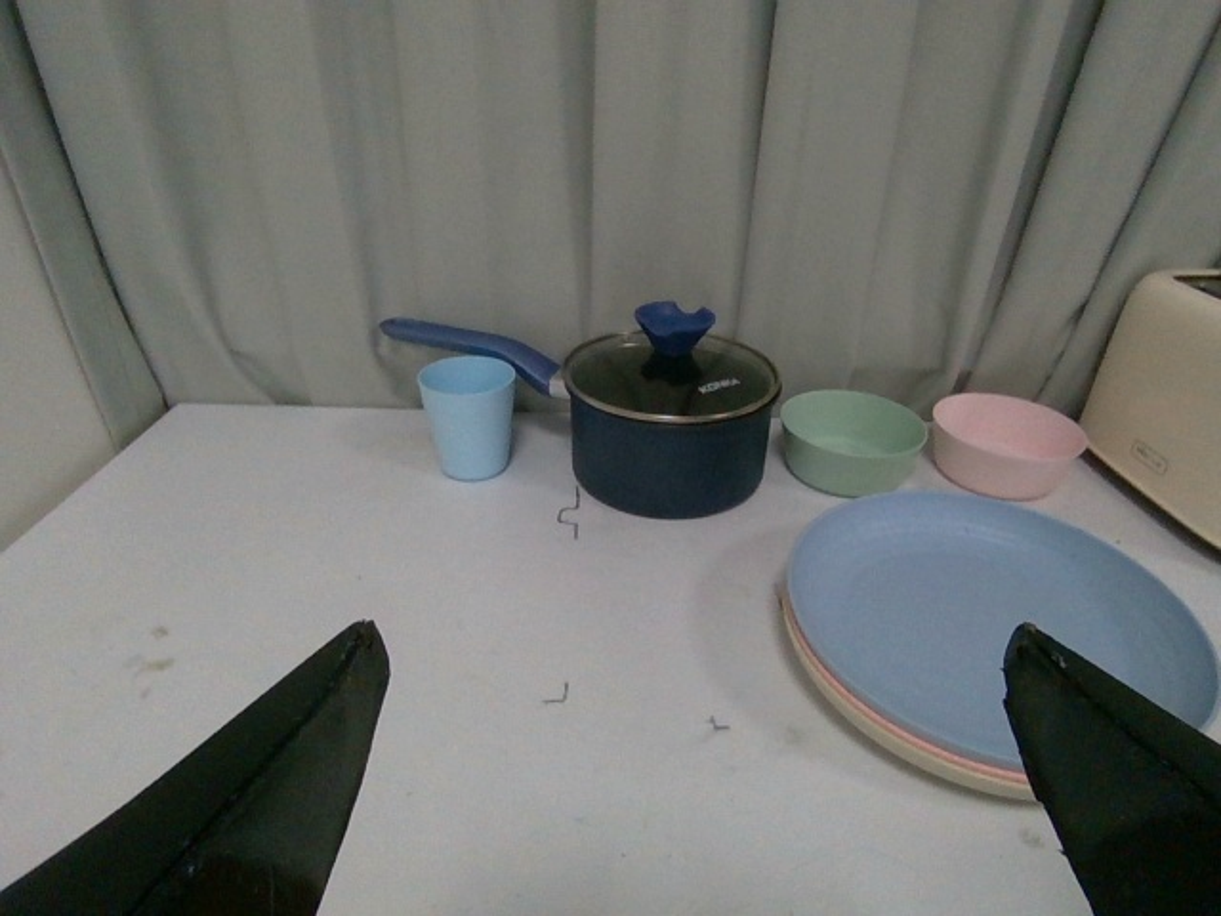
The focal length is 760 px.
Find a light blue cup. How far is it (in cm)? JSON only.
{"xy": [464, 390], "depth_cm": 63.0}
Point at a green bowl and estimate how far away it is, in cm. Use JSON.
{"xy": [867, 437], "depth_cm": 67.0}
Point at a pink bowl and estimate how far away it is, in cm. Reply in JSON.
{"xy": [1002, 430], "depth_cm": 67.3}
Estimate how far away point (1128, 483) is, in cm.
63.4
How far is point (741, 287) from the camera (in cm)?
64.1
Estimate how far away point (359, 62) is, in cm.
55.2
